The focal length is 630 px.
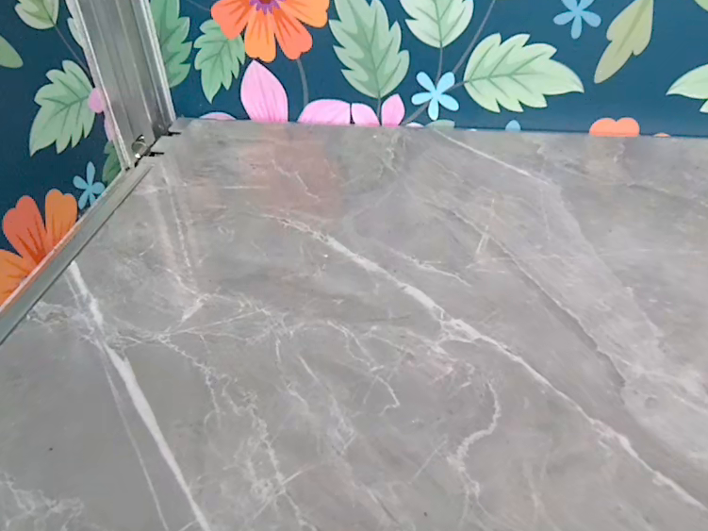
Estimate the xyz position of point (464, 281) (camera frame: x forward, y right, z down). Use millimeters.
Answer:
(306, 54, 8)

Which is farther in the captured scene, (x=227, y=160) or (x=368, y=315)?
(x=227, y=160)

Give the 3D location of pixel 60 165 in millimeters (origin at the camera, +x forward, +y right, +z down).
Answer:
(443, -197, -61)

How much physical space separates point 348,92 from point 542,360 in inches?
11.22

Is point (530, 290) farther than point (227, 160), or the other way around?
point (227, 160)

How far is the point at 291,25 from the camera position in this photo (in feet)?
1.54

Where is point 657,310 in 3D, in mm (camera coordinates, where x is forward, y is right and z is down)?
(278, 136, 20)

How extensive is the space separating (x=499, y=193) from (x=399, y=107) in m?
0.14

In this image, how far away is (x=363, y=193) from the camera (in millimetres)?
376

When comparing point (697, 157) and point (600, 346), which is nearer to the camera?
point (600, 346)

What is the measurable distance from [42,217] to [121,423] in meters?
0.22

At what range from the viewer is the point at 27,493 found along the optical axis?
23.0 centimetres

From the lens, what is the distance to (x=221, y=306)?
0.999 ft

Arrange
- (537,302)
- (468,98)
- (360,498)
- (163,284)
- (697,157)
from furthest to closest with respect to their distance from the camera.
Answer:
(468,98), (697,157), (163,284), (537,302), (360,498)

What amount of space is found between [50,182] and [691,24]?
426mm

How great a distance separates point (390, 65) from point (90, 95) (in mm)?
216

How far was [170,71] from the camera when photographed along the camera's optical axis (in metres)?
0.51

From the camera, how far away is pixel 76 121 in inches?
18.07

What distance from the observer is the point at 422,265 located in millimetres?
317

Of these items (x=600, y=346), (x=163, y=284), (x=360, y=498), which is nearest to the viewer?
(x=360, y=498)

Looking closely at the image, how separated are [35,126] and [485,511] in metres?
0.36

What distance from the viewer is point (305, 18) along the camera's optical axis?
0.47m

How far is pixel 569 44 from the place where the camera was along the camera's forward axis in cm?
42.9
